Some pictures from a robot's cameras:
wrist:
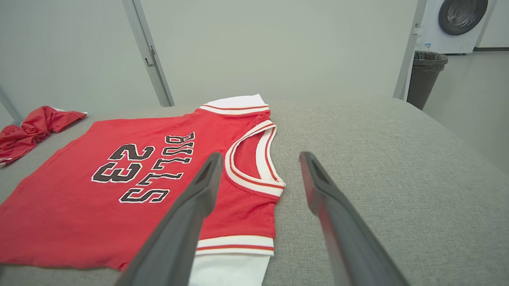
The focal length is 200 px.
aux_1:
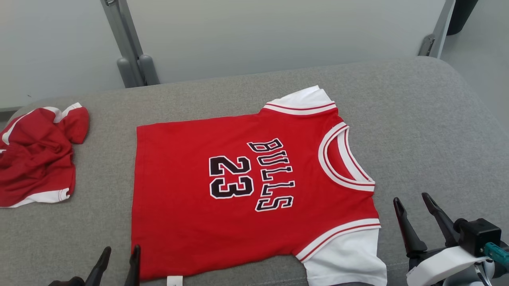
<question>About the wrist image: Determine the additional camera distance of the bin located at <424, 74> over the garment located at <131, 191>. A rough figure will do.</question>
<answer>About 65 cm further away.</answer>
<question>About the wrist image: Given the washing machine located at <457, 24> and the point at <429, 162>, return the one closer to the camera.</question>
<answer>The point at <429, 162>, I think.</answer>
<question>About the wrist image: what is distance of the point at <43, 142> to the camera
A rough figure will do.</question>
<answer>It's roughly 44 cm from the lens.</answer>
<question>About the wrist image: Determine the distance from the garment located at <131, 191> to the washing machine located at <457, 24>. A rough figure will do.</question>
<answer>Roughly 209 cm in a straight line.</answer>
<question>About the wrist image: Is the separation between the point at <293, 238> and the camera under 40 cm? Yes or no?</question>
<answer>yes</answer>
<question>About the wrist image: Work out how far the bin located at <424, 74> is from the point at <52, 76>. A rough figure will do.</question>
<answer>Approximately 175 cm.</answer>
